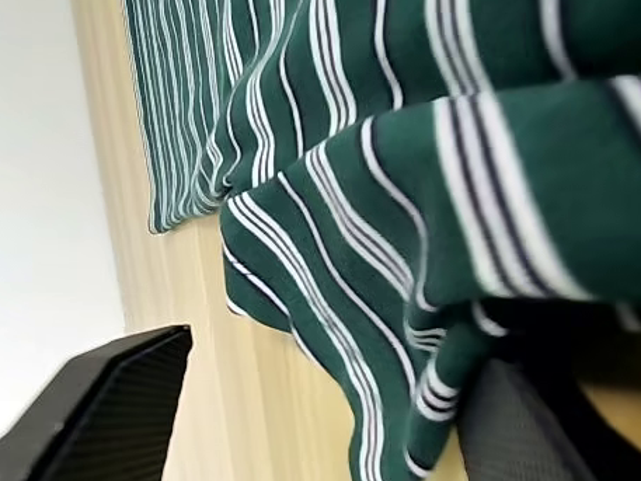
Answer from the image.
the surface at (274, 410) depth value (cm):
19.6
depth to the surface at (406, 30) (cm):
8.0
the surface at (143, 111) distance from viewpoint (cm):
34.8
the surface at (289, 199) depth (cm):
12.1
Distance (the surface at (274, 410), the surface at (406, 30)) (cm):
17.0
viewer distance to the surface at (560, 49) (cm):
5.9
the surface at (84, 314) depth (from camera) (cm):
61.0
the surface at (326, 445) camera range (cm):
16.1
